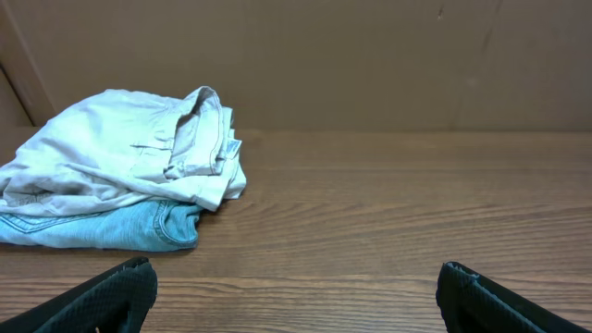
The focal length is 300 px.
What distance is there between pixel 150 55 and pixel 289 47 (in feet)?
0.82

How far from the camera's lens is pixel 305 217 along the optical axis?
1.244ft

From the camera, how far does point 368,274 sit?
0.30 metres

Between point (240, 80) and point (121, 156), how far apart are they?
0.27 metres

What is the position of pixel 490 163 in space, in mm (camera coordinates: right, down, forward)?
(332, -8, 512)

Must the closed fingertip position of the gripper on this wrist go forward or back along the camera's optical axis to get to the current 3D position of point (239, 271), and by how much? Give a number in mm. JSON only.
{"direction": "forward", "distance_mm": 208}

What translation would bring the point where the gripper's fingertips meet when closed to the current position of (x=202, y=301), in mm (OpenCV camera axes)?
(-86, 88, 178)

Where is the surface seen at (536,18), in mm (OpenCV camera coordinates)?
(412, -258, 512)

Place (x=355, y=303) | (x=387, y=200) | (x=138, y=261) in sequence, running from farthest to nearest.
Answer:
(x=387, y=200)
(x=355, y=303)
(x=138, y=261)

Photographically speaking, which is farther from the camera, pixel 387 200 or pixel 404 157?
pixel 404 157

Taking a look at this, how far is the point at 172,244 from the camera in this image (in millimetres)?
309

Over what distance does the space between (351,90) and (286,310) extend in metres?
0.43

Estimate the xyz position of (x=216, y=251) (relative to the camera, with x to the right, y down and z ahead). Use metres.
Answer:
(-0.088, 0.091, 0.326)

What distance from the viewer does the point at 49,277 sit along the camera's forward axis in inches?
11.46

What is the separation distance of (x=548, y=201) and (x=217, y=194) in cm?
45.2

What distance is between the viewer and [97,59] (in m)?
0.53

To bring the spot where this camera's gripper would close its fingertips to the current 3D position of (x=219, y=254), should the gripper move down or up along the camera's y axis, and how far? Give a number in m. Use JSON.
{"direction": "down", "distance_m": 0.060}

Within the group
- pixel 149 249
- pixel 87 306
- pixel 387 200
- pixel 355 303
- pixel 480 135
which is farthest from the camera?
pixel 480 135

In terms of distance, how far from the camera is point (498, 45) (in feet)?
1.76

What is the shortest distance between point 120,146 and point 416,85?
0.51 metres

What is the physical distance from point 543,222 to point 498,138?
272 millimetres

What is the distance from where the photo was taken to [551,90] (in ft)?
1.94

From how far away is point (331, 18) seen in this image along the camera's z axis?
0.50 m

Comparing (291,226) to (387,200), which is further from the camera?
(387,200)

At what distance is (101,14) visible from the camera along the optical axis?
492mm

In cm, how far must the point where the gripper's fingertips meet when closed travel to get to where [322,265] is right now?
23.0

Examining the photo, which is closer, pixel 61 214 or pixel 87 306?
pixel 87 306
